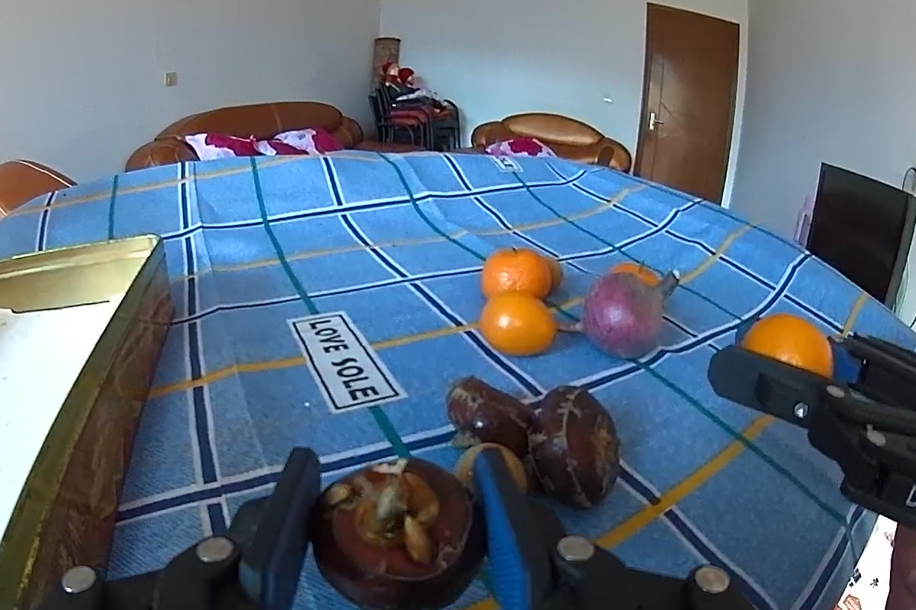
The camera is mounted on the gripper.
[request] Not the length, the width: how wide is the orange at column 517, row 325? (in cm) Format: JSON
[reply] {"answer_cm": 4.2}
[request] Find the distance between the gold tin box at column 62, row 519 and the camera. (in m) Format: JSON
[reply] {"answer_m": 0.105}
